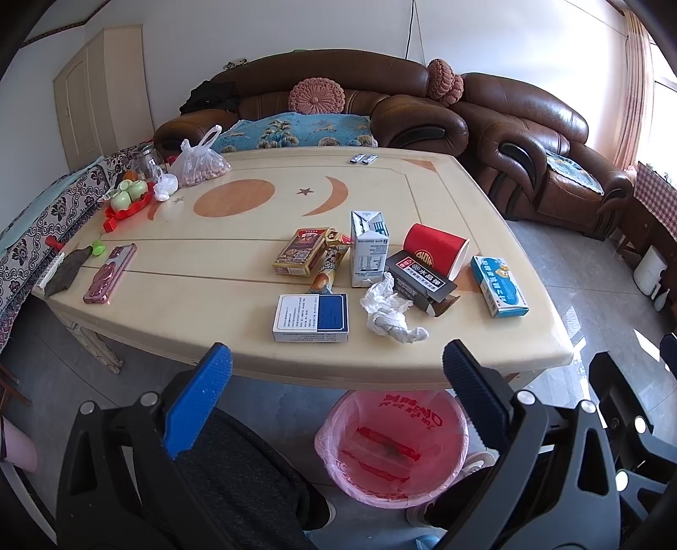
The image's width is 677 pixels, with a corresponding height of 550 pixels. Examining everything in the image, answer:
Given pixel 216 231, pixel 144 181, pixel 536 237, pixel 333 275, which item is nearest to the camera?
pixel 333 275

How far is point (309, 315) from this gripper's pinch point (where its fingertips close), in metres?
0.171

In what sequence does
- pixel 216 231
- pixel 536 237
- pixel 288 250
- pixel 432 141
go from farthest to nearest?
pixel 536 237
pixel 432 141
pixel 216 231
pixel 288 250

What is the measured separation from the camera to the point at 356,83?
142.7cm

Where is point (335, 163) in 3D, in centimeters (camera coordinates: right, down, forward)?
(-0.9, -31.4, 71.0)

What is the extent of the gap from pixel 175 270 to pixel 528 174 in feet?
5.430

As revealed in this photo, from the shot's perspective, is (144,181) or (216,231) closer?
(216,231)

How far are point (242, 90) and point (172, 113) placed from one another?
1.044m

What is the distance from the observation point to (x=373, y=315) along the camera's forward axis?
292 millimetres

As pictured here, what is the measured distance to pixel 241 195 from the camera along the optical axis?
57.9 centimetres

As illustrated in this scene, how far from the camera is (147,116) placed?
5.938 feet

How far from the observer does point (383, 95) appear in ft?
4.738

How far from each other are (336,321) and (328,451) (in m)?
0.249

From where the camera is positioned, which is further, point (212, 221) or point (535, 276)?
point (212, 221)

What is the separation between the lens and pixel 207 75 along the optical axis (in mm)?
1584

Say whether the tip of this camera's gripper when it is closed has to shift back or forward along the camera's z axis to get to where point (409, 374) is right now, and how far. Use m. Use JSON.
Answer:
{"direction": "forward", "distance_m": 0.146}

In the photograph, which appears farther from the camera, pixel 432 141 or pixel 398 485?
pixel 432 141

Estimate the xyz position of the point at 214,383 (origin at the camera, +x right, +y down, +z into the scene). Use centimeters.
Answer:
(-5.0, 4.5, 9.0)

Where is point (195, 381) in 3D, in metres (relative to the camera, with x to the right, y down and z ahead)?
(-0.051, 0.039, 0.077)

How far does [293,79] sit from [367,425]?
77.27 inches

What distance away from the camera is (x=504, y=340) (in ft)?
0.937

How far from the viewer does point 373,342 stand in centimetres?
29.7

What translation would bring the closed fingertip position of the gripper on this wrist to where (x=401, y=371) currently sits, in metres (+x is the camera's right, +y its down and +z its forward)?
(0.072, 0.079, 0.145)

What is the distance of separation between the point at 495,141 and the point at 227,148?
4.707 feet

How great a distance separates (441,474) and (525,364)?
0.837 feet

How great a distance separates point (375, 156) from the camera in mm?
751

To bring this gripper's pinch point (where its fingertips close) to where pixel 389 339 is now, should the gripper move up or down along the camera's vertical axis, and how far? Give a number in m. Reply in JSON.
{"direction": "down", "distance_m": 0.046}
